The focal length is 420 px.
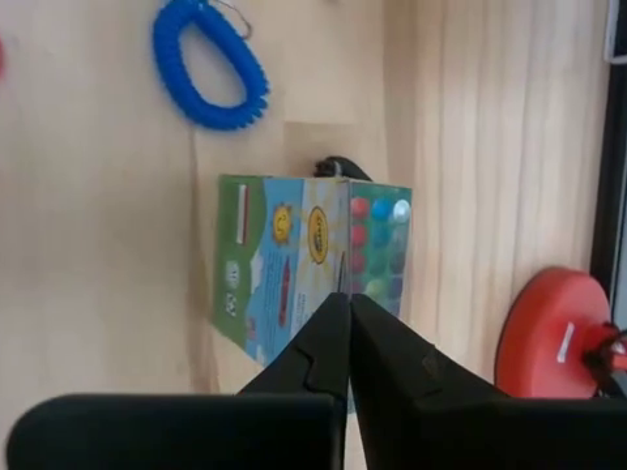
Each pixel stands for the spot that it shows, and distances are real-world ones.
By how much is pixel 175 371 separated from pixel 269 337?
6.9cm

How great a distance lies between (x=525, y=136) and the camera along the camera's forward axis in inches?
12.89

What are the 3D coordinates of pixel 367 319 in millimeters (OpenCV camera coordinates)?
(11, 18, 88)

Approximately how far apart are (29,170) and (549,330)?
0.36 metres

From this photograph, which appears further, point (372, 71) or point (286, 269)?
point (372, 71)

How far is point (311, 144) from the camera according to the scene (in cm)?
22.2

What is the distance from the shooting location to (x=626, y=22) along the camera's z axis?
0.37 meters

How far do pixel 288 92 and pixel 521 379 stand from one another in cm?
28.5

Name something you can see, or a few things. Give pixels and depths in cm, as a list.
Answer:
- upright crayon box [307,261]: 13.9 cm

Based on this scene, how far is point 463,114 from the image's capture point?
0.28 metres

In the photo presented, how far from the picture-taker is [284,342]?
0.482ft

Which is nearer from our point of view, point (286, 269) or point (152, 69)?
point (286, 269)

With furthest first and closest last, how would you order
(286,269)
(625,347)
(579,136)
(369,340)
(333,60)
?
(579,136), (625,347), (333,60), (286,269), (369,340)

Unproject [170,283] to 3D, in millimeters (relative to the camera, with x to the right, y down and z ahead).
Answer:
(-65, 22, 190)

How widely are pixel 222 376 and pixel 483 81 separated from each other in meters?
0.25

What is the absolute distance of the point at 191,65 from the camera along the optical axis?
0.599 ft

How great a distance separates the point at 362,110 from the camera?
0.24 metres

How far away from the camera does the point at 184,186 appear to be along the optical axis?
0.19 meters
